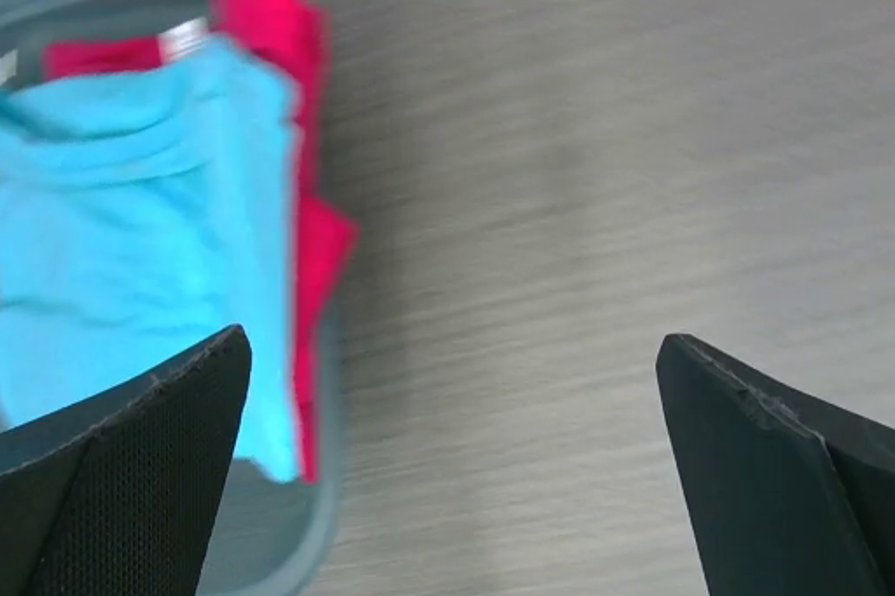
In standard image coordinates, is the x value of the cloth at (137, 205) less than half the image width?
Yes.
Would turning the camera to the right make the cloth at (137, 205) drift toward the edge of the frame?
Yes.
